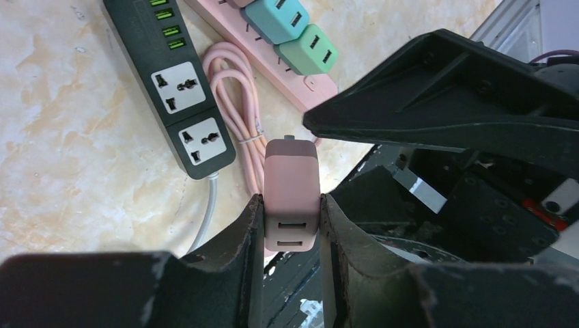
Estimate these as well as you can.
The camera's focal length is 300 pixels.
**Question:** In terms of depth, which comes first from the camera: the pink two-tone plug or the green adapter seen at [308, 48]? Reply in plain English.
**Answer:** The pink two-tone plug is closer to the camera.

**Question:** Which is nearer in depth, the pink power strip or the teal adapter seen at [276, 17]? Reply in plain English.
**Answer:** The nearer one is the teal adapter.

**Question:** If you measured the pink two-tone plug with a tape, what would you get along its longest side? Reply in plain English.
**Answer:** It measures roughly 5.7 centimetres.

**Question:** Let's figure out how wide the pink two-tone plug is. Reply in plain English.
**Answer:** About 2.5 centimetres.

